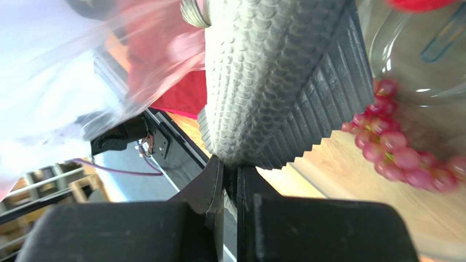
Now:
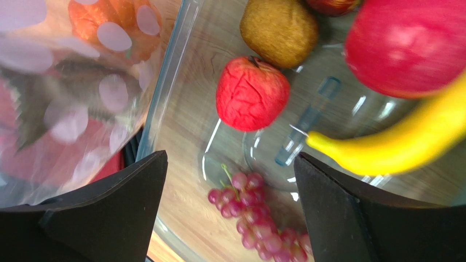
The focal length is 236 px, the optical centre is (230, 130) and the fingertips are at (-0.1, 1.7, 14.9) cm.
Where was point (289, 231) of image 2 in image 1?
[427, 154]
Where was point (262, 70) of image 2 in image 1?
out of view
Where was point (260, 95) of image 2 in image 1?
out of view
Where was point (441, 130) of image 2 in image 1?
out of view
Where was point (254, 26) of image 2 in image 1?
out of view
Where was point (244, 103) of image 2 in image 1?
out of view
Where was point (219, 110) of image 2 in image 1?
out of view
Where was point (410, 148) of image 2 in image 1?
out of view
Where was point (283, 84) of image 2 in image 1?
out of view
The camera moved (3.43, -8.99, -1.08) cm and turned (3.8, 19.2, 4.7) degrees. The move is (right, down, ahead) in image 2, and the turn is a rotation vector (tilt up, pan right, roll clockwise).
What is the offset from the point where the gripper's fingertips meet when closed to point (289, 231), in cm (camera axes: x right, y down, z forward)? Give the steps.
Same point in image 1: (427, 154)
Lens distortion: small
With the camera's turn undone = (427, 154) rotated by (-3.8, -19.2, -4.7) degrees = (321, 154)
Disparity in y = 154 - 231 = -77 px
Pixels from centre = 154 - 130 = 24 px
Depth = (focal length × move down - pixels from centre × move ahead) / disparity = (236 × (-8.99) - 24 × (-1.08)) / (-77) = (-2121.64 - (-25.92)) / (-77) = -2095.72 / (-77) = 27.2 cm
Right of the camera ≈ 6.9 cm
Down from the camera ≈ 11.8 cm
Offset = (right, down, depth) - fingertips = (6.9, 11.8, 27.2) - (-0.1, 1.7, 14.9) = (7.0, 10.1, 12.3) cm
Between the fingers? no
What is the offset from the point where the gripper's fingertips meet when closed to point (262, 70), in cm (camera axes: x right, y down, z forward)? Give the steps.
Same point in image 1: out of view, so can't triangulate
Estimated depth ≈ 19.5 cm
Right of the camera = (x - centre x) × depth / focal length = (262 - 230) × 19.5 / 236 = 2.6 cm
Down from the camera = (y - centre y) × depth / focal length = (70 - 130) × 19.5 / 236 = -5.0 cm
Offset = (right, down, depth) - fingertips = (2.6, -5.0, 19.5) - (-0.1, 1.7, 14.9) = (2.7, -6.7, 4.6) cm
Between the fingers? no
